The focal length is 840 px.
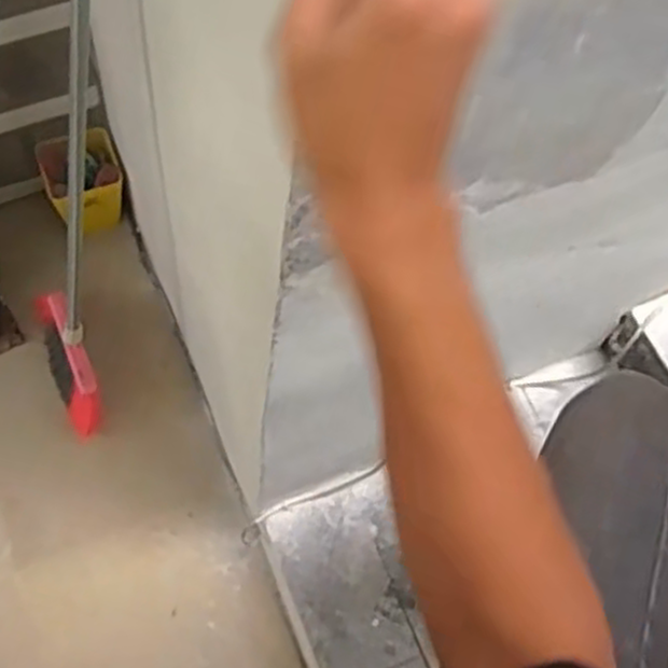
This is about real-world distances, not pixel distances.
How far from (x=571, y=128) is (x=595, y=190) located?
13.4cm

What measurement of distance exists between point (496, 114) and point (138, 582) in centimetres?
115.1

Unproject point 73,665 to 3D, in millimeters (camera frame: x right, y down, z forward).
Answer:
(-453, 568, 1415)

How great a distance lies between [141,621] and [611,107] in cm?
117.2

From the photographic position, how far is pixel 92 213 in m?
1.66

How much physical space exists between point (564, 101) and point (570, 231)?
0.26m

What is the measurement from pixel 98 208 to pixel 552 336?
94.3 cm

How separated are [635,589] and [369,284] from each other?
1.324 ft

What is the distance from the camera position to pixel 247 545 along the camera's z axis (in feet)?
4.90

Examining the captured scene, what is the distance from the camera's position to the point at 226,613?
4.857 feet

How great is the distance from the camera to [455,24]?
0.29 metres

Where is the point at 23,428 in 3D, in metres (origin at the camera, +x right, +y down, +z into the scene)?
(-0.615, 0.185, 1.591)

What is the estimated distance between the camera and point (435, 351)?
1.124 ft

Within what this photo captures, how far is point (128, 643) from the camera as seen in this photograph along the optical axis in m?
1.45

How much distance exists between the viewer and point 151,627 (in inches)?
57.61

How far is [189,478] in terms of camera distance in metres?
1.57

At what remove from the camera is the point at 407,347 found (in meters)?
0.34

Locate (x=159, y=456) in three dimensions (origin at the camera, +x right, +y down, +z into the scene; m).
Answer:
(-0.342, 0.235, 1.594)
